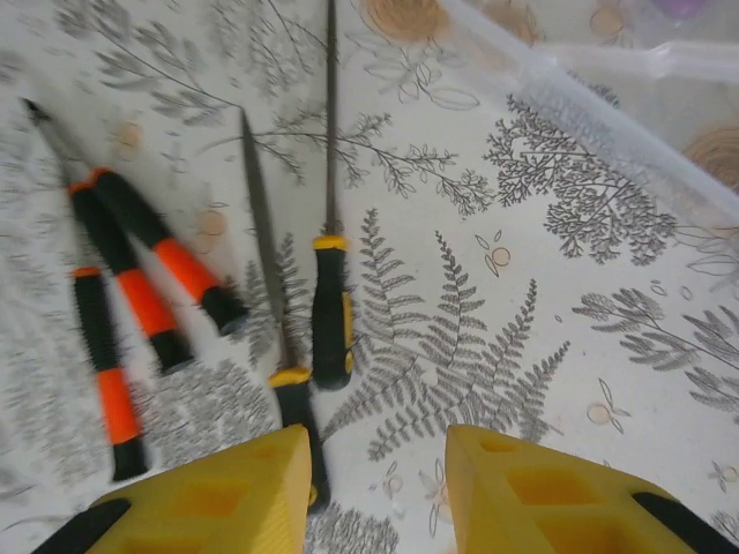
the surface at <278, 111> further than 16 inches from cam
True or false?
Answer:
false
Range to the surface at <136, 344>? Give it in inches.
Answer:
8.1
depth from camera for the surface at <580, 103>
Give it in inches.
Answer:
7.0
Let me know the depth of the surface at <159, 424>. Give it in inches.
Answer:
8.0
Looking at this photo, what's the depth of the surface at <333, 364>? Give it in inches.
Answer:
6.9
